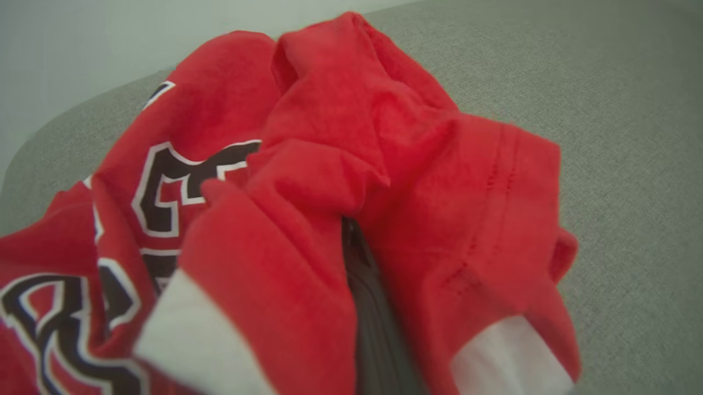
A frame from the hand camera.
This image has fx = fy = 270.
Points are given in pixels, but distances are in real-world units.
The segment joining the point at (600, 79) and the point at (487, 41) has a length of 10.4cm.
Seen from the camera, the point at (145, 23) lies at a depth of 25.7cm.
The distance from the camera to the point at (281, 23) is 26.2cm.
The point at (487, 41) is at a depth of 23.6cm.
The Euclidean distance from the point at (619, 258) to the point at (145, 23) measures 43.1cm.
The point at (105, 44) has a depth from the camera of 25.2cm.
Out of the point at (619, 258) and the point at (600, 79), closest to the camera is the point at (619, 258).
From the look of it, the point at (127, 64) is 19.6cm from the camera.
